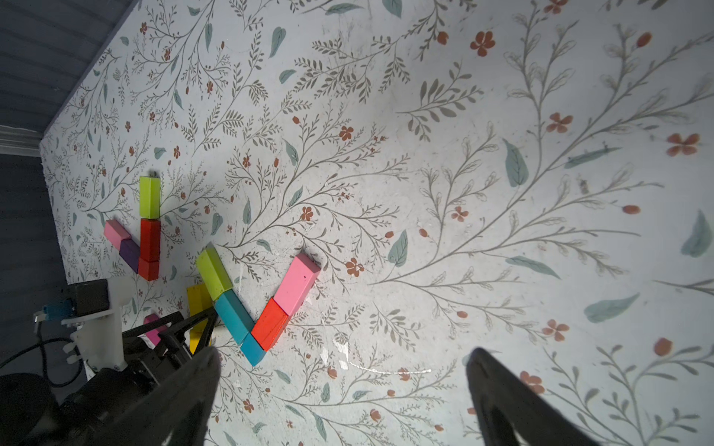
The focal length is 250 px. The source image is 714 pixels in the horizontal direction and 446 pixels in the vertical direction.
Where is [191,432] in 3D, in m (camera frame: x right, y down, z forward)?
(-0.050, 0.065, 0.081)

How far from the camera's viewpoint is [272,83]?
28.7cm

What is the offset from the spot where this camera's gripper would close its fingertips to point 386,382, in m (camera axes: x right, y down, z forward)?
(0.040, 0.101, 0.153)

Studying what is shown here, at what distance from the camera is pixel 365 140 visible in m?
0.24

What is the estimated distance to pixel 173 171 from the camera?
0.38 metres

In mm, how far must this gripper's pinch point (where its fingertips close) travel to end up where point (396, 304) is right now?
153

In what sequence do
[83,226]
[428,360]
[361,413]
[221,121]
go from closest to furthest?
[428,360] → [361,413] → [221,121] → [83,226]

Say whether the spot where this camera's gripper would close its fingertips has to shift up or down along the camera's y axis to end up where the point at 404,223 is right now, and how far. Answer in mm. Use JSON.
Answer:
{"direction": "up", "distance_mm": 46}

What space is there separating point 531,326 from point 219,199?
360 millimetres

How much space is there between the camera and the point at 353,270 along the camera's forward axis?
25.7cm

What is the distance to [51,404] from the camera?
0.628 ft

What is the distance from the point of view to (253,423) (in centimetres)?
33.7

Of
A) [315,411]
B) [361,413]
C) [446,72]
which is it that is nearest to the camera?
[446,72]

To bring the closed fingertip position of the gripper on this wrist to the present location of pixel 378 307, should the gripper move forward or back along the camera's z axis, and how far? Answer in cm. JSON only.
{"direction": "forward", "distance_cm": 15.1}

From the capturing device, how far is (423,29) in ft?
0.70

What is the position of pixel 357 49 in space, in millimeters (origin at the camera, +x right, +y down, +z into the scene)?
(12, -151, 239)

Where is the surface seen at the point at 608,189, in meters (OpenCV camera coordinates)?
(0.177, -0.018, 0.168)

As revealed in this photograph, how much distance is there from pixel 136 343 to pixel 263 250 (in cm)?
15.4

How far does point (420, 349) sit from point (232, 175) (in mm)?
286

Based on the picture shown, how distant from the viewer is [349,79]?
0.24 meters

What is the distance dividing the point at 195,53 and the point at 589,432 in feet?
1.79

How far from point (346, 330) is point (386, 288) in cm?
6.5

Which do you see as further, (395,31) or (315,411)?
(315,411)

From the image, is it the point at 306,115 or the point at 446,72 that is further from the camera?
the point at 306,115

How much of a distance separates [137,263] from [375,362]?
1.347 feet

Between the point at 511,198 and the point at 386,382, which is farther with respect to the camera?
the point at 386,382

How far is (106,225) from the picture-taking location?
45.4 cm
